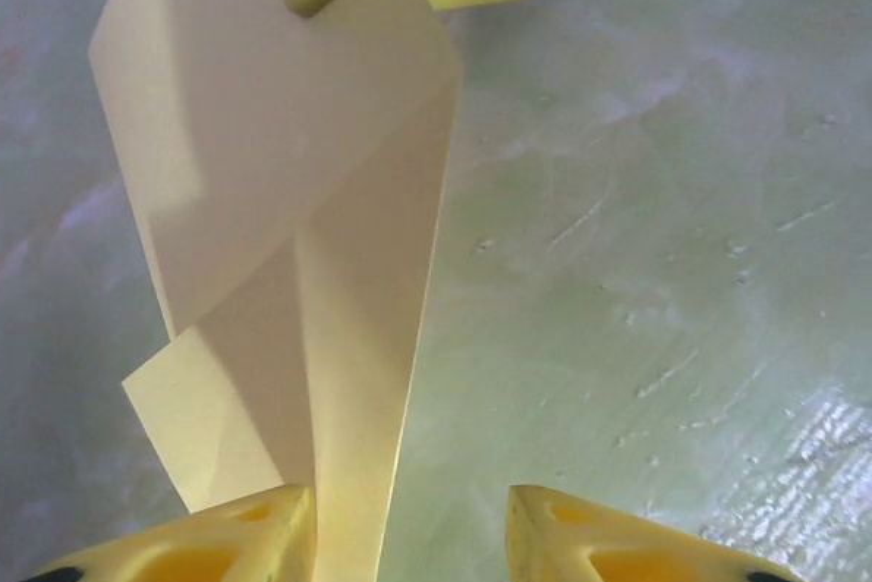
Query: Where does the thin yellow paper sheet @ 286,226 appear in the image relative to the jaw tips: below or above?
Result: In the image, the thin yellow paper sheet @ 286,226 is above the jaw tips.
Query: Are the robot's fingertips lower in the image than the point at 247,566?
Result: No.
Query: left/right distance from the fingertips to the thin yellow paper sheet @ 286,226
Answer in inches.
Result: To line the gripper up with the thin yellow paper sheet @ 286,226, it needs to move 1.2 in to the left.
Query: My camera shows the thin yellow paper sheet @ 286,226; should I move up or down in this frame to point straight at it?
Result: In image space, the end effector points at the thin yellow paper sheet @ 286,226 after moving up.
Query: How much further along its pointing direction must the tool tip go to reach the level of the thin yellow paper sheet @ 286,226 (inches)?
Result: Only counting the approach direction, the thin yellow paper sheet @ 286,226 is forward of the fingertip plane by 2.3 in.
